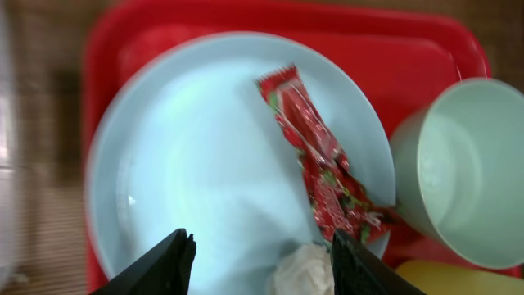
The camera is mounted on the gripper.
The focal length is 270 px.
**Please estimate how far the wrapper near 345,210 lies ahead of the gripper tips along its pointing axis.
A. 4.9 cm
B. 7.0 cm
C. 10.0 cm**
B. 7.0 cm

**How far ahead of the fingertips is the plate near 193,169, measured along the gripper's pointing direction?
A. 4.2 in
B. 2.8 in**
B. 2.8 in

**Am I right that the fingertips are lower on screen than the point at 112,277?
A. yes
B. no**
B. no

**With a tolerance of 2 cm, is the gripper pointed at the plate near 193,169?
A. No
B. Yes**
A. No

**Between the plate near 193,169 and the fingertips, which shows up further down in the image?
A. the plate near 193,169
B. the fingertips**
B. the fingertips

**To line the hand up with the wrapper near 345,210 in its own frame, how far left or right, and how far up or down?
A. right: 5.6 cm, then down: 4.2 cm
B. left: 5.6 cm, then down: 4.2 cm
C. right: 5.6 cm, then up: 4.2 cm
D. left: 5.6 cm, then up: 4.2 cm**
A. right: 5.6 cm, then down: 4.2 cm

